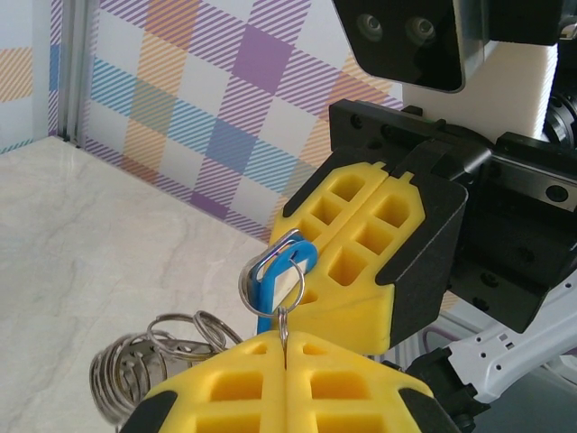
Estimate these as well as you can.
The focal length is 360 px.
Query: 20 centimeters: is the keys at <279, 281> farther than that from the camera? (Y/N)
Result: N.
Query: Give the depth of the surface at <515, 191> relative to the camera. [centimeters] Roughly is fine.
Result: 12
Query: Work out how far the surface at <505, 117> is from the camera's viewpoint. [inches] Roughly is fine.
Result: 5
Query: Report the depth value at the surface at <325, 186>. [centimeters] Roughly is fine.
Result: 13
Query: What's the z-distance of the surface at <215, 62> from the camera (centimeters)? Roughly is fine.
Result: 63
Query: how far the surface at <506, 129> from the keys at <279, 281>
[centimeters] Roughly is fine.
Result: 10
